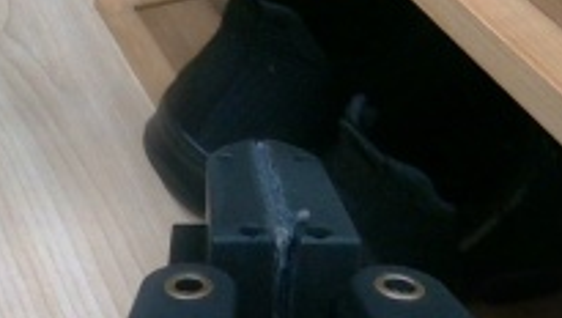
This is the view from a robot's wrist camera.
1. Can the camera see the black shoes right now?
Yes.
